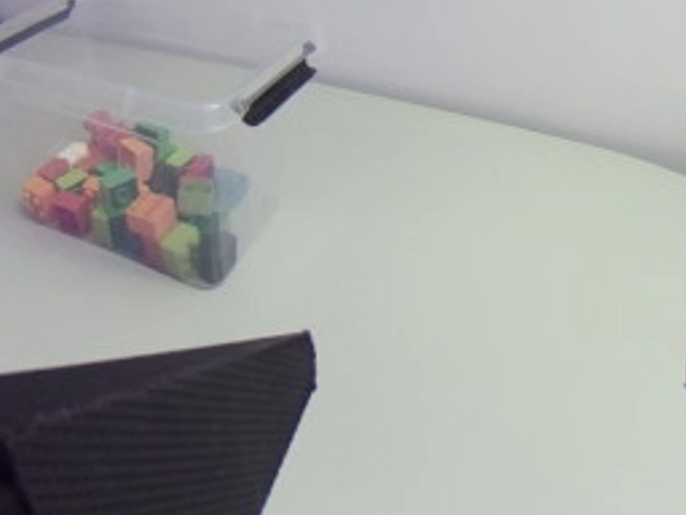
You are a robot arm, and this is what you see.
Question: Note to self: check how much farther point (138, 288) is from the camera than point (253, 92).
Answer: 9.7 cm

Question: Find out if point (590, 207) is farther than 49 cm from the camera
Return a boolean.
Answer: True

Question: Is it point (121, 49) or point (405, 336) that's farther from the camera?
Answer: Point (121, 49)

Question: What is the true 3D distance from point (481, 248) to point (138, 288)?
Answer: 31.4 cm

Question: How much distance separates the camera from point (481, 248)?
Answer: 56.5 cm

Question: Compute the depth of point (381, 307) in camera coordinates.
Answer: 49.9 cm

